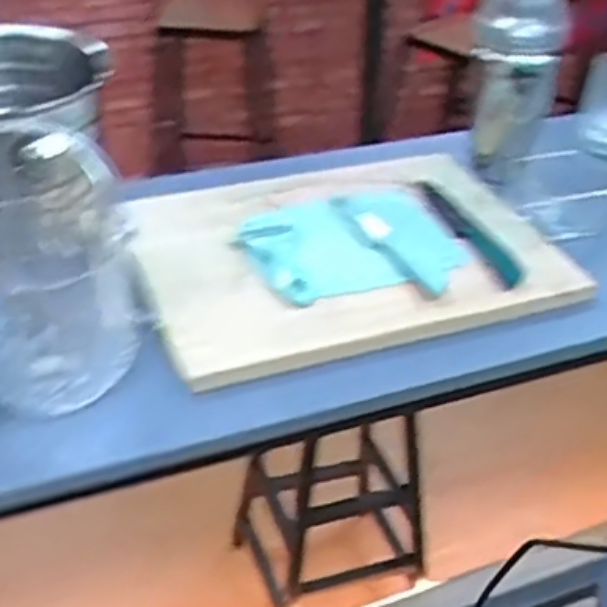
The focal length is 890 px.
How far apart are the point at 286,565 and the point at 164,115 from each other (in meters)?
1.552

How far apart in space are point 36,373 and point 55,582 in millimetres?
1179

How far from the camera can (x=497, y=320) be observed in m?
0.740

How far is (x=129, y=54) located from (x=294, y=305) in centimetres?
194.2

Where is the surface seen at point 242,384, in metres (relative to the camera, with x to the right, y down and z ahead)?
(-0.045, 0.060, 0.664)

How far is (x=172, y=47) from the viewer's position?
107.64 inches

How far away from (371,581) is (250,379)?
3.453 feet

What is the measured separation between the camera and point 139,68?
2518 millimetres

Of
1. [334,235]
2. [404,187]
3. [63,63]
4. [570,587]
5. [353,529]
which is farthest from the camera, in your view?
[353,529]

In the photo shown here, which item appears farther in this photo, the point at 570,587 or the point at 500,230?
the point at 570,587

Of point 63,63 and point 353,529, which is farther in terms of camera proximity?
point 353,529

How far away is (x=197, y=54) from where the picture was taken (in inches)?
105.38

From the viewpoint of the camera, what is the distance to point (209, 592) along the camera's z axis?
1.758 m

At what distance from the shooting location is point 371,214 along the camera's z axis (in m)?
0.854

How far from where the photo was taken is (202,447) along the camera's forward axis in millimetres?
639

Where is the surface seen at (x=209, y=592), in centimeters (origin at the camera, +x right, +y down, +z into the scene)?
(-18.6, 57.2, 175.8)

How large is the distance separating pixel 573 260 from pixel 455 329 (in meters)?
0.183

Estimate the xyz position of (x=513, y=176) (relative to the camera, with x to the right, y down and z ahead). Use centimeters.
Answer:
(21.8, -13.1, 92.5)

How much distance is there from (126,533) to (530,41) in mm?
1229

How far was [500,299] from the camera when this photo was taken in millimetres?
754

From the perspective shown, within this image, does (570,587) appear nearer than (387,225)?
No

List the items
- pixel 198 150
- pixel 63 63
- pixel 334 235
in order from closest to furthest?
1. pixel 63 63
2. pixel 334 235
3. pixel 198 150

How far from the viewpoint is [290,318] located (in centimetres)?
70.8
